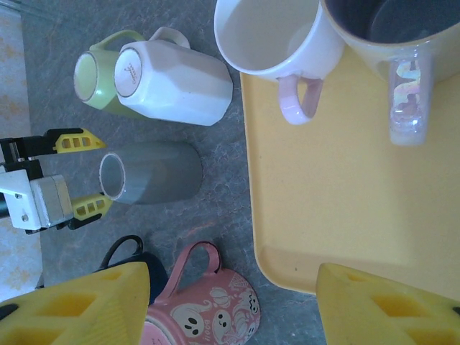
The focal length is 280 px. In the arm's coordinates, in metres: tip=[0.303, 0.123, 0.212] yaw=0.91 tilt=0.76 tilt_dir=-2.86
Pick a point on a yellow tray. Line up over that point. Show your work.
Yellow tray: at (342, 197)
Spot straight below the gripper: (366, 203)
Gap right in the image ≈ -0.022 m
Gap up in the image ≈ 0.003 m
Image right, in the arm's axes = (cos(yaw), sin(yaw)) = (cos(0.91), sin(0.91)) = (0.614, 0.790)
Image up, in the arm's axes = (-sin(yaw), cos(yaw)) = (-0.790, 0.614)
Move = gap right × image right + gap up × image up = -0.022 × (0.614, 0.790) + 0.003 × (-0.790, 0.614) = (-0.016, -0.016) m
Goal = tip + move = (0.303, 0.123) + (-0.016, -0.016) = (0.287, 0.107) m
Length of the move = √((-0.016)² + (-0.016)²) = 0.023 m
Lined up already (within 0.02 m)? 0.023 ≥ 0.02, so no
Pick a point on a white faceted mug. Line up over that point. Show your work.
White faceted mug: at (167, 80)
Spot straight below the gripper: (366, 203)
Gap right in the image ≈ -0.151 m
Gap up in the image ≈ 0.111 m
Image right, in the arm's axes = (cos(yaw), sin(yaw)) = (cos(0.91), sin(0.91)) = (0.614, 0.790)
Image up, in the arm's axes = (-sin(yaw), cos(yaw)) = (-0.790, 0.614)
Move = gap right × image right + gap up × image up = -0.151 × (0.614, 0.790) + 0.111 × (-0.790, 0.614) = (-0.180, -0.051) m
Goal = tip + move = (0.303, 0.123) + (-0.180, -0.051) = (0.123, 0.072) m
Length of the move = √((-0.180)² + (-0.051)²) = 0.187 m
Lined up already (within 0.02 m)? 0.187 ≥ 0.02, so no
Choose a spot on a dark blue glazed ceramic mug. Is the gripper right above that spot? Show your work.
Dark blue glazed ceramic mug: at (157, 272)
Spot straight below the gripper: (366, 203)
Gap right in the image ≈ -0.278 m
Gap up in the image ≈ -0.128 m
Image right, in the arm's axes = (cos(yaw), sin(yaw)) = (cos(0.91), sin(0.91)) = (0.614, 0.790)
Image up, in the arm's axes = (-sin(yaw), cos(yaw)) = (-0.790, 0.614)
Move = gap right × image right + gap up × image up = -0.278 × (0.614, 0.790) + (-0.128) × (-0.790, 0.614) = (-0.070, -0.298) m
Goal = tip + move = (0.303, 0.123) + (-0.070, -0.298) = (0.233, -0.175) m
Length of the move = √((-0.070)² + (-0.298)²) = 0.306 m
Lined up (within 0.02 m)? 0.306 ≥ 0.02, so no
